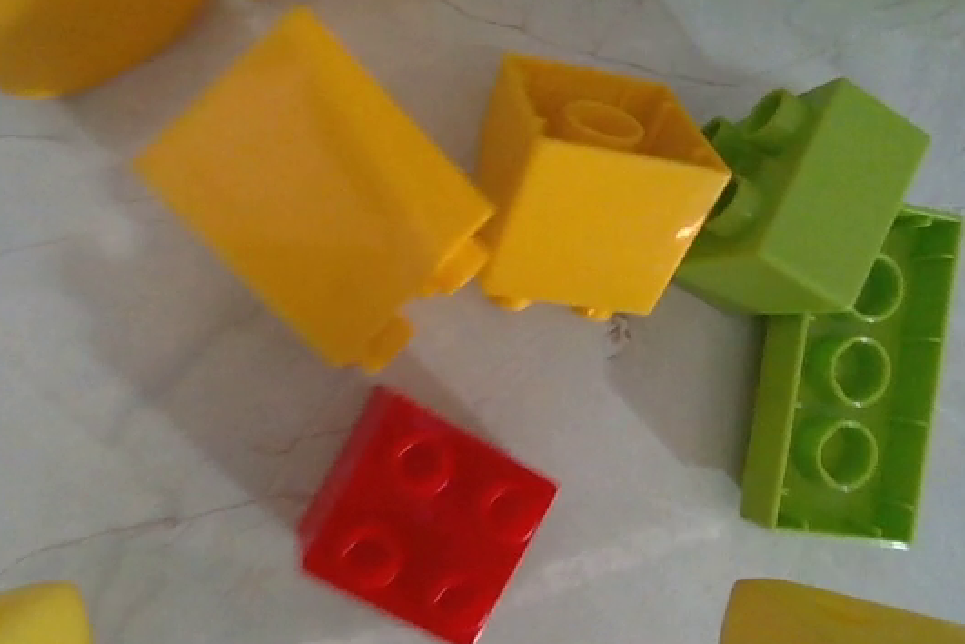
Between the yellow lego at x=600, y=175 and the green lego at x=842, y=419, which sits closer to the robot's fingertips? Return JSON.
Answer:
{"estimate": "yellow lego"}
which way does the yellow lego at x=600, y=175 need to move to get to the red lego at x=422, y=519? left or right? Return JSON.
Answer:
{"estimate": "left"}
